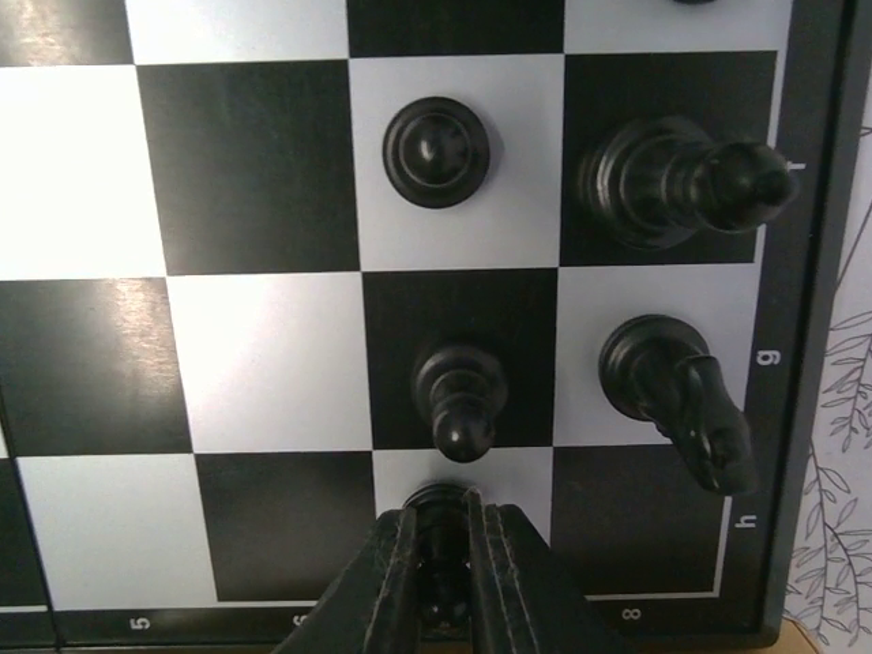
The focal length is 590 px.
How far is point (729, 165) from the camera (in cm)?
6.0
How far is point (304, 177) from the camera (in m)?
0.090
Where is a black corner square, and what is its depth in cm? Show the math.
Pixel: (247, 121)
Endpoints: (242, 65), (254, 272)
Size in pixels = √((254 − 242)² + (272 − 65)²) = 207 px
Physical size ≈ 3.1 cm
Distance from the camera = focal length × physical size ÷ size in pixels = 590 × 3.1 ÷ 207 = 8.8 cm
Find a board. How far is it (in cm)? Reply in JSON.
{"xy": [166, 286], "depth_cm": 9.4}
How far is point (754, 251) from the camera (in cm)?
9.3
